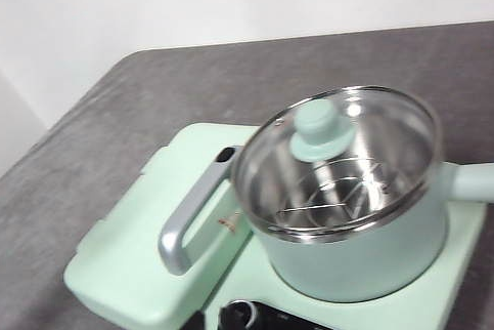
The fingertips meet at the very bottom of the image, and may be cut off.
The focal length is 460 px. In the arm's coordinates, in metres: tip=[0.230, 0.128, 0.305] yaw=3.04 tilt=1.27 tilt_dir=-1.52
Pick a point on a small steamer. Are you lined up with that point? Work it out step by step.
Small steamer: pixel (351, 201)
Spot straight below the gripper: below the picture
Offset right in the picture ≈ 0.046 m
Offset up in the picture ≈ 0.228 m
Picture right, in the arm's axes = (cos(yaw), sin(yaw)) = (cos(3.04), sin(3.04)) = (-0.995, 0.101)
Picture up, in the arm's axes = (-sin(yaw), cos(yaw)) = (-0.101, -0.995)
Move = offset right × picture right + offset up × picture up = 0.046 × (-0.995, 0.101) + 0.228 × (-0.101, -0.995) = (-0.069, -0.222) m
Target = tip + move = (0.230, 0.128) + (-0.069, -0.222) = (0.161, -0.094) m
Distance to move = √((-0.069)² + (-0.222)²) = 0.232 m
Lined up (within 0.02 m)? 0.232 ≥ 0.02, so no
